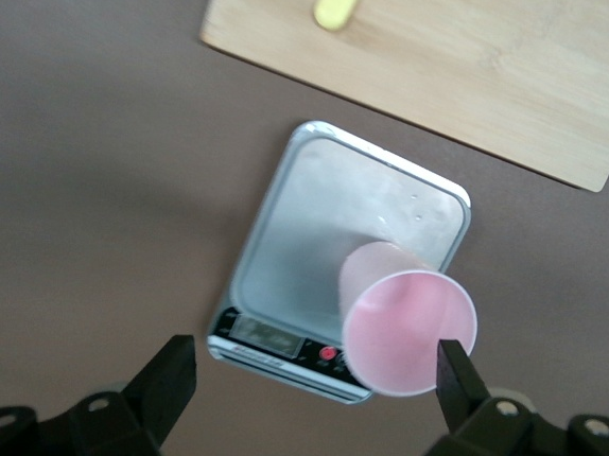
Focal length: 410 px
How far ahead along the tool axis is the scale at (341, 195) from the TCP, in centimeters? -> 13.1
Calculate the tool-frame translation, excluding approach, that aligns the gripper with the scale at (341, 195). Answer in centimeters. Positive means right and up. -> +0.9, +5.8
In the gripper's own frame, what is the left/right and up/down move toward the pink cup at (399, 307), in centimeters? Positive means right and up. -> +5.0, -2.1
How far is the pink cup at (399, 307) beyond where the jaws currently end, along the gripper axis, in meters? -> 0.127
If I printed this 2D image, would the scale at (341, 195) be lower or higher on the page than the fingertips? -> higher
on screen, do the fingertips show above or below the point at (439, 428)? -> above
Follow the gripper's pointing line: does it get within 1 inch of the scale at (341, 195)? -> no
